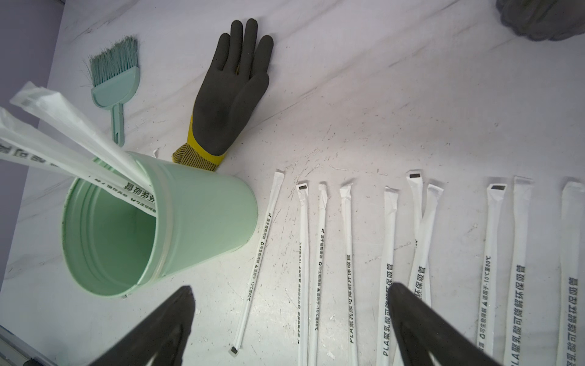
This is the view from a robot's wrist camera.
Work out how far pixel (260, 64) is from the camera's viewpoint. Report lengths in m. No need to be exact.
0.30
How much farther from the viewer is pixel (244, 88) than pixel (416, 255)? Report lengths in m. No need to be exact.
0.05
In this picture, how far from the camera is pixel (200, 96)? Report lengths in m. No need to be exact.
0.31
Find the distance between pixel (75, 326) and the camera. Report lengths in m. No need to be exact.
0.37
If I'm looking through this camera, how far away is pixel (343, 200)? Report lengths in m. No need to be exact.
0.25
At what distance from the camera does pixel (286, 198) appear? Report lengths in m. No need to be exact.
0.28
